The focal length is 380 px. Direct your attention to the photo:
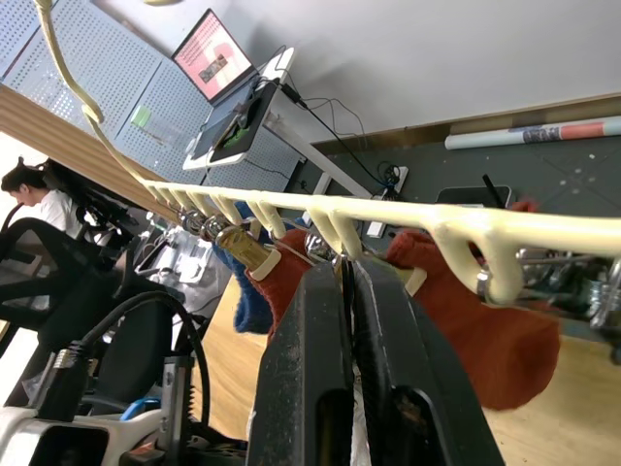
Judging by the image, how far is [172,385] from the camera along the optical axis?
0.192 m

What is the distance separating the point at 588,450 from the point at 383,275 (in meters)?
0.274

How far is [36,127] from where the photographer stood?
0.415 metres

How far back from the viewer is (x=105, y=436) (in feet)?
0.563

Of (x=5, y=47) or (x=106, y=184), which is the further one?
(x=5, y=47)

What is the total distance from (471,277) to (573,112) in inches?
48.22

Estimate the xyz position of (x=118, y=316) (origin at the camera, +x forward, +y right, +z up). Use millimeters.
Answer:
(213, -109, -48)

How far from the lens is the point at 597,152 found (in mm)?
970

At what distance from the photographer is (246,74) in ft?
4.174

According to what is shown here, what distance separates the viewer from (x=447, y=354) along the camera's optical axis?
6.5 cm

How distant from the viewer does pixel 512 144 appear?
1.155 metres

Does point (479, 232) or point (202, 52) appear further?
point (202, 52)

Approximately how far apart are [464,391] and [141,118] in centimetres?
173.2

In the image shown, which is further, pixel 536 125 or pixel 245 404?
pixel 536 125

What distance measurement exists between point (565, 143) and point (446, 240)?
1.204m

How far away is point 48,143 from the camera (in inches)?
16.78

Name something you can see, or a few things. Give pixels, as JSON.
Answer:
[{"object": "rust red sock", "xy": [485, 334]}]

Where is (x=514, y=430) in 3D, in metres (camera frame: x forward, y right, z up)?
(0.280, 0.153, -0.149)
